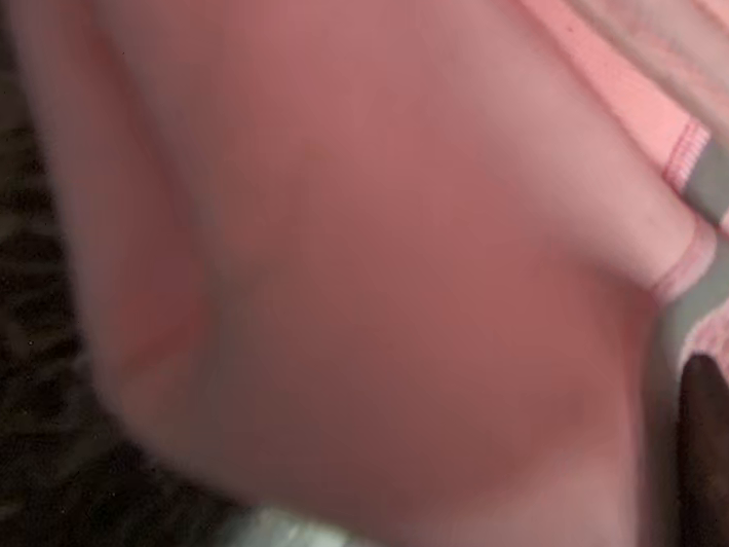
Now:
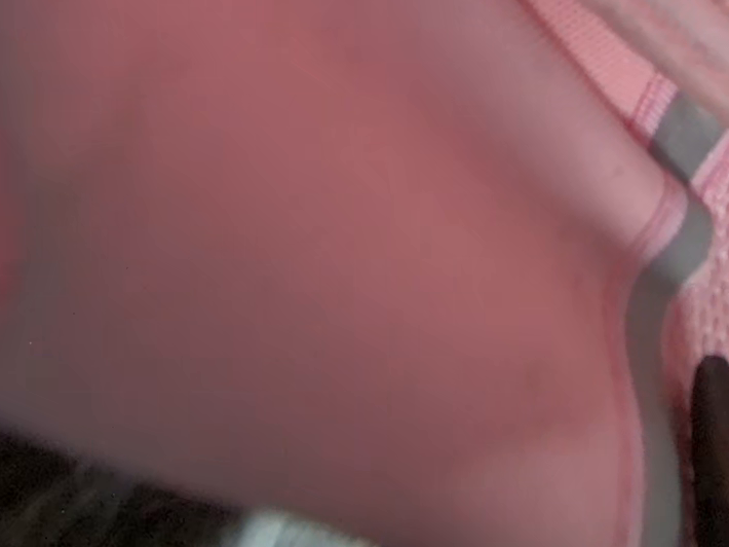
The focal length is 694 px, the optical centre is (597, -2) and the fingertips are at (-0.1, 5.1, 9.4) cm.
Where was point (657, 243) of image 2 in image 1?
[686, 278]
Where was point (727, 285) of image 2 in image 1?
out of view
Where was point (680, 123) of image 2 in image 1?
[713, 168]
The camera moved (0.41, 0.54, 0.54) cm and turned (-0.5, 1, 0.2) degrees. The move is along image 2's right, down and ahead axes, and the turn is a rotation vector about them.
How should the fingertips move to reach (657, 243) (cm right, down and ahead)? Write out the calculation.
Match in image 1: (686, 278)
Lens distortion: small, but non-square pixels can throw off triangulation
Depth by eye ≈ 8.8 cm
Right of the camera ≈ 0.8 cm
Down from the camera ≈ 2.9 cm
From the fingertips = (right, down, depth) - fingertips = (0.8, 2.9, 8.8) - (-0.1, 5.1, 9.4) = (0.9, -2.2, -0.6) cm
Would closing now pinch that exact spot? no
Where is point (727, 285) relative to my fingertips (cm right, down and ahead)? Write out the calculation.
Match in image 1: out of view, so can't triangulate
Depth by eye ≈ 10.1 cm
Right of the camera ≈ 1.9 cm
Down from the camera ≈ 3.9 cm
From the fingertips = (right, down, depth) - fingertips = (1.9, 3.9, 10.1) - (-0.1, 5.1, 9.4) = (2.0, -1.2, 0.7) cm
Would closing now pinch that exact spot? maybe
